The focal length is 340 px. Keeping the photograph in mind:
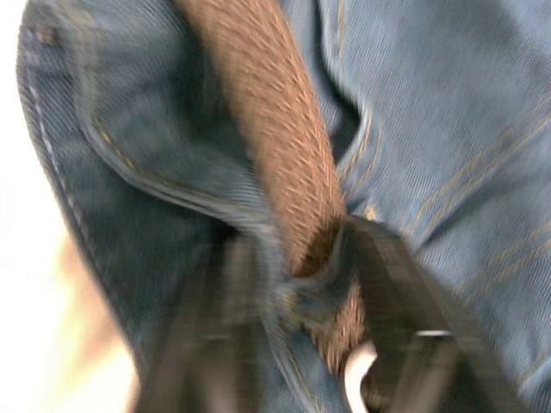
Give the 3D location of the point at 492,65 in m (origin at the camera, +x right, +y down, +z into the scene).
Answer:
(0.088, -0.056, 0.135)

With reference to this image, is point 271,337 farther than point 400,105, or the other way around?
point 400,105

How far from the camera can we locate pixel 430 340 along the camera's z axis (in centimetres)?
5.9

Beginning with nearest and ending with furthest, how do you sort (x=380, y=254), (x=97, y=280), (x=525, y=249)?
(x=380, y=254), (x=97, y=280), (x=525, y=249)

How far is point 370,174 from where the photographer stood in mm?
112

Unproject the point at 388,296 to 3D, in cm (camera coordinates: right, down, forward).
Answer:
(2.3, 1.9, 6.7)

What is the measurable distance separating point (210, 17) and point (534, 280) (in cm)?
13.5

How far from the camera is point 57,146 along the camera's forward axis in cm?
8.6

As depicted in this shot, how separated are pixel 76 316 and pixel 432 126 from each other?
0.453 ft

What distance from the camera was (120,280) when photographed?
0.303 ft

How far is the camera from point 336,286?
3.56 inches

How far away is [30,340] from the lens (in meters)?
0.101

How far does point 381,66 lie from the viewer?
120 millimetres

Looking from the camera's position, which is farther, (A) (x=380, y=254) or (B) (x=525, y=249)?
(B) (x=525, y=249)

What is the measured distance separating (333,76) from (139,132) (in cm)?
6.4

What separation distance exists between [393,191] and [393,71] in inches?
1.73

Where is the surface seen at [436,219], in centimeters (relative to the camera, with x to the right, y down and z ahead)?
(5.8, 0.6, 12.0)

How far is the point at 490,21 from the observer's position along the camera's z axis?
0.135m

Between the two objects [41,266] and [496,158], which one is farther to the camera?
[496,158]

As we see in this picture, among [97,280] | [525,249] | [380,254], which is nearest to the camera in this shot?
[380,254]

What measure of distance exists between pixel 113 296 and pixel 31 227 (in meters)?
0.032

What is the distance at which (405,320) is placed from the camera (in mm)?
62
